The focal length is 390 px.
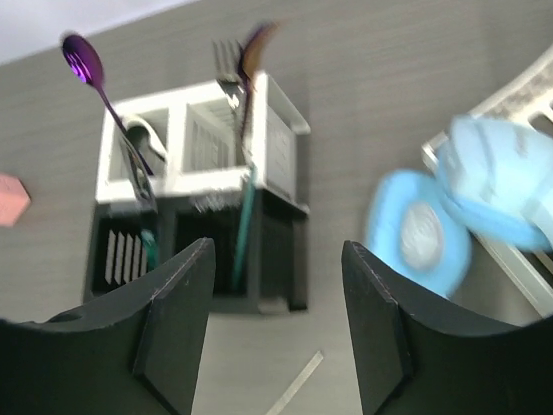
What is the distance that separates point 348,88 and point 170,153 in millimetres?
225

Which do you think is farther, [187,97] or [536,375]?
[187,97]

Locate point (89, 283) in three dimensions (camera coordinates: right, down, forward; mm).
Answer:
(-180, 73, 379)

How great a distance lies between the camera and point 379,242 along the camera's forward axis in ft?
1.105

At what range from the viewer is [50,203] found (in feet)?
2.006

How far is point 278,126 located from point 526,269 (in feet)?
0.838

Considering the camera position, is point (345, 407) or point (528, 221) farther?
point (345, 407)

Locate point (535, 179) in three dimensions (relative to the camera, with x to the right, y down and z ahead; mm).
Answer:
(156, -17, 231)

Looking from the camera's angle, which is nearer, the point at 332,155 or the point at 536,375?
the point at 536,375

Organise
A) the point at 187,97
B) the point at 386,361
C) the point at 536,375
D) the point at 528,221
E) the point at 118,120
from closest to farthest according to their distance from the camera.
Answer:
1. the point at 536,375
2. the point at 386,361
3. the point at 528,221
4. the point at 187,97
5. the point at 118,120

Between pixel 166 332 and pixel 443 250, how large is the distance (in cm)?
31.4

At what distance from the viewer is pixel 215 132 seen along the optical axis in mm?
436

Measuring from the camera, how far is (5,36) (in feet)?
2.192

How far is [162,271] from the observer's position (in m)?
0.108

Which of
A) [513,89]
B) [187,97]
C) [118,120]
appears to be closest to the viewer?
[513,89]

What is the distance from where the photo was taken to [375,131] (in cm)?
44.0

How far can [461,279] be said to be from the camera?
377 mm

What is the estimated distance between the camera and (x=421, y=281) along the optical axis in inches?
13.35

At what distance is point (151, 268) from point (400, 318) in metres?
0.377

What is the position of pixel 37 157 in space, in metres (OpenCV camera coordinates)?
(-0.394, -0.083, 0.646)

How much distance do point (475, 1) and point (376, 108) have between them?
0.161 meters

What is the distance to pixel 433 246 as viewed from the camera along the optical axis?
35.5cm

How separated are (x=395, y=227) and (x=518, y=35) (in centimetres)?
26.0
